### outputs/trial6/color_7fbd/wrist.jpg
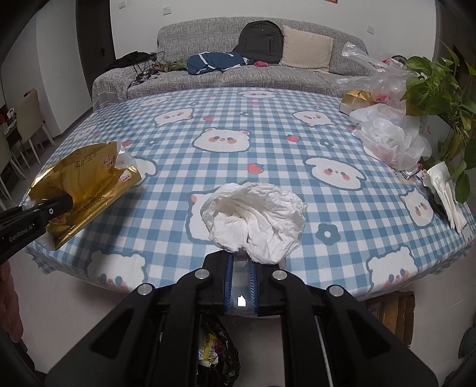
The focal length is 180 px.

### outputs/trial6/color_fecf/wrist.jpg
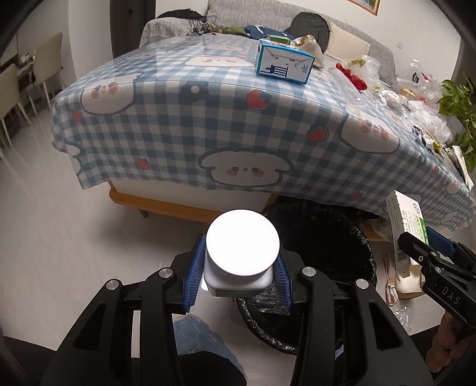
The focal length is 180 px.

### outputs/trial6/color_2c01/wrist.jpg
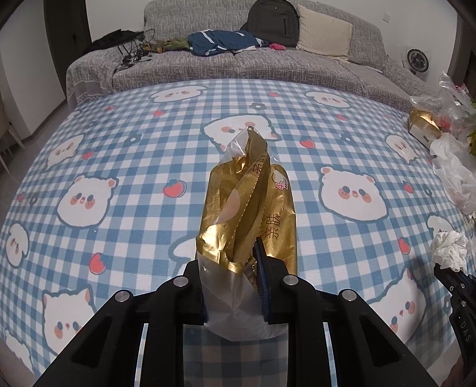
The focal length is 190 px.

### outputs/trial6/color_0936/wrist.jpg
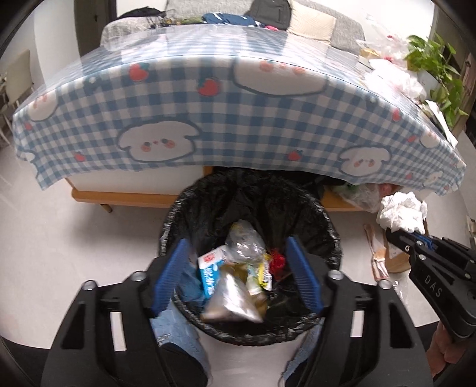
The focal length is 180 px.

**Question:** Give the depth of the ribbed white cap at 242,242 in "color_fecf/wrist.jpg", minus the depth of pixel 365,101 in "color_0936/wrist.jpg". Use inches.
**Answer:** -3.1 inches

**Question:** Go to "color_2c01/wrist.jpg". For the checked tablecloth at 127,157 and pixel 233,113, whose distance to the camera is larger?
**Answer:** pixel 233,113

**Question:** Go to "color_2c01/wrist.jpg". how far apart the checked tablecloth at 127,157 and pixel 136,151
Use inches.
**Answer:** about 0.6 inches

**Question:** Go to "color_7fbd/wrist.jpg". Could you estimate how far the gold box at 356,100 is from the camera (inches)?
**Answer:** about 15.1 inches

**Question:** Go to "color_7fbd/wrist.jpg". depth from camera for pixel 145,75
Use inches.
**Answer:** about 38.8 inches

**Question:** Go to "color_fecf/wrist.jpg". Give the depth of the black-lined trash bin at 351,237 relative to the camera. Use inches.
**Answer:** about 12.4 inches

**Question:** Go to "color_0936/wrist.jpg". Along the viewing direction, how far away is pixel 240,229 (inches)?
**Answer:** about 16.3 inches

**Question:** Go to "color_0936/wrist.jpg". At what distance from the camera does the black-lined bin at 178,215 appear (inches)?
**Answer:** about 10.7 inches

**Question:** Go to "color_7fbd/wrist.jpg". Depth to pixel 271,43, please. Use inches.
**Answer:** about 41.3 inches

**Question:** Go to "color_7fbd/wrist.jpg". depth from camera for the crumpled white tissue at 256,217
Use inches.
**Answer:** about 4.1 inches

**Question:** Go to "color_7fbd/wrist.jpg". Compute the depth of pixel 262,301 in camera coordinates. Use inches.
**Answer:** about 2.5 inches

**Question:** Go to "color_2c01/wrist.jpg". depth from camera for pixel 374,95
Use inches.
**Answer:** about 29.0 inches

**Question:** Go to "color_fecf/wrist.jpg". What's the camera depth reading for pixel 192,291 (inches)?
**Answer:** about 2.9 inches

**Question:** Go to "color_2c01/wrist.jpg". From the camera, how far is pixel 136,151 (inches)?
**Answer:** about 9.5 inches

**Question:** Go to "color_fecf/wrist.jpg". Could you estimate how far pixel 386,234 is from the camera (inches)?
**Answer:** about 15.0 inches

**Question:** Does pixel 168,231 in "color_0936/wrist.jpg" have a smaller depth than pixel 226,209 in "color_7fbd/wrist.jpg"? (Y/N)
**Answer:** N

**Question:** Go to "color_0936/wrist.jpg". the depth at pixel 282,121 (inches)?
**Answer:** about 8.1 inches

